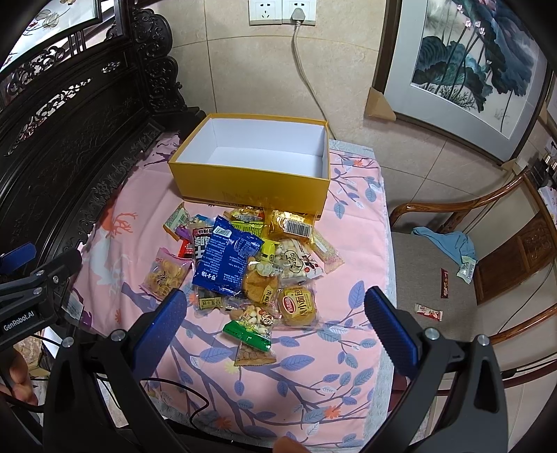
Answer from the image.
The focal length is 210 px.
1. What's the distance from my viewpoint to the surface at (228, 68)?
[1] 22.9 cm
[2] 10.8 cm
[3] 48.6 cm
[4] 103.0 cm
3
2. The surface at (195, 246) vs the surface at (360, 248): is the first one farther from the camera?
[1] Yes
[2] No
2
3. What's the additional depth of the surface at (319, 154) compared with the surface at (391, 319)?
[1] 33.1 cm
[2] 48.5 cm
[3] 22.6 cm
2
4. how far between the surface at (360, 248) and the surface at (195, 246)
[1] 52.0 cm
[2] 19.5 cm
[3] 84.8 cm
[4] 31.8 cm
4
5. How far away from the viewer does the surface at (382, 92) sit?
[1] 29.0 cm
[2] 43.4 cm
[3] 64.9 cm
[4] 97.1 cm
2
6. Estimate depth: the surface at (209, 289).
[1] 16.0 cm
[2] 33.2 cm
2
